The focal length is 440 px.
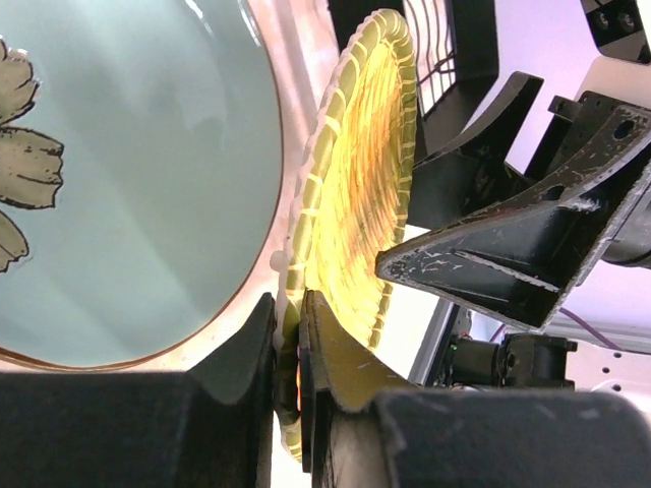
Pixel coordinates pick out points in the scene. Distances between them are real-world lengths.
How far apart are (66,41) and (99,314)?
4.53 inches

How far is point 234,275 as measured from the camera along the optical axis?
0.24 metres

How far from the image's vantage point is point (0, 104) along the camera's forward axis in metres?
0.14

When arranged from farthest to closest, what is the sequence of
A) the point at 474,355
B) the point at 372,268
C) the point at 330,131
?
the point at 474,355
the point at 372,268
the point at 330,131

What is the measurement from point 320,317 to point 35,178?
124 mm

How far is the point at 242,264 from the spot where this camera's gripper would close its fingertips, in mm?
98

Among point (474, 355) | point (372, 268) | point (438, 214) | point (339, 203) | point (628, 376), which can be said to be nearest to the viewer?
point (339, 203)

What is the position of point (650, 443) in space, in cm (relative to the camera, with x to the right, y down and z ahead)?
(2.3, 1.4, 3.3)

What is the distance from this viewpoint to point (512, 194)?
0.27 m

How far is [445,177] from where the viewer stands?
0.27 meters

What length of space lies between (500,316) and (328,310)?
0.12 meters

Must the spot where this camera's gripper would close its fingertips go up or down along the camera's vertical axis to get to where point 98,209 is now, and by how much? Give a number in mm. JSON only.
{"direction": "up", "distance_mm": 34}

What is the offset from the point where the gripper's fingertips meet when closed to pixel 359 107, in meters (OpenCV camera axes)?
(0.024, -0.072, 0.023)

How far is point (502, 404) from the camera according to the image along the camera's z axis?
34 millimetres

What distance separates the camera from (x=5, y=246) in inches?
5.75

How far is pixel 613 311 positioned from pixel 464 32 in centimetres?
61.3

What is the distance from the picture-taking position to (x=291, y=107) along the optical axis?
30.1 centimetres

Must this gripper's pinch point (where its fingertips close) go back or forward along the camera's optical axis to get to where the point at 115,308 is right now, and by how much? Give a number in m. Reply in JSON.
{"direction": "forward", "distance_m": 0.045}

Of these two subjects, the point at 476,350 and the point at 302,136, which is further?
the point at 476,350

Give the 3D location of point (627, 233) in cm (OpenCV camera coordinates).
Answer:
(14.4, -0.5, 22.0)

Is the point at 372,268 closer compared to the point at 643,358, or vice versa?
the point at 372,268

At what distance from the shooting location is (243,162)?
249 mm

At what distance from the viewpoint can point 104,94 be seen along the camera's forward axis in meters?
0.18

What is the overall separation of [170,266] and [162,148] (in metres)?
0.06

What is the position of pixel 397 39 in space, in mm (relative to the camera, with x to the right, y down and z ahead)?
(28, -80, 174)

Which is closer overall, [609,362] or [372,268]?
[372,268]

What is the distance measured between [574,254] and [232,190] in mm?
171
